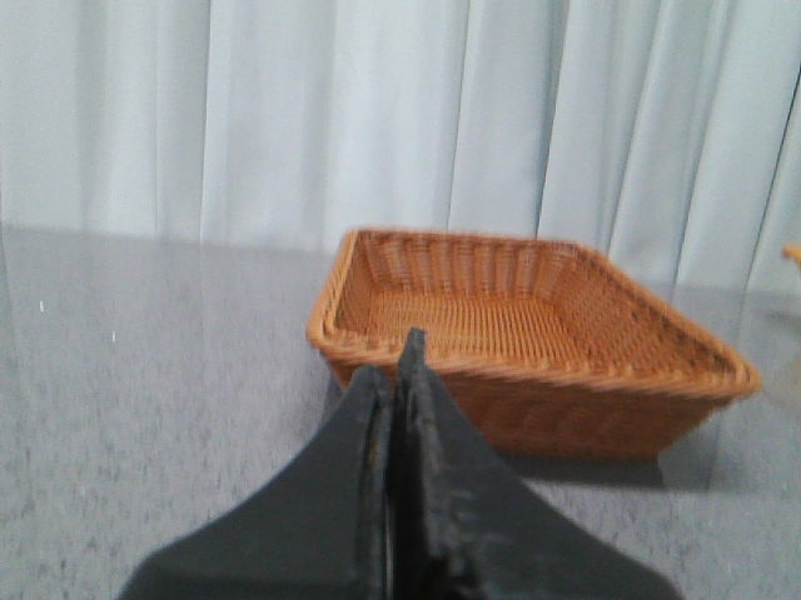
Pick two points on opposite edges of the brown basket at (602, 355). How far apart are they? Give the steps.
True span ≈ 27.3 cm
Edges: (335, 262), (706, 415)
Span in pixels = √((706 − 335)² + (415 − 262)²) = 401 px
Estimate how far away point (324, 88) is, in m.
0.744
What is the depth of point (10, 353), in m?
0.426
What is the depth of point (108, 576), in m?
0.237
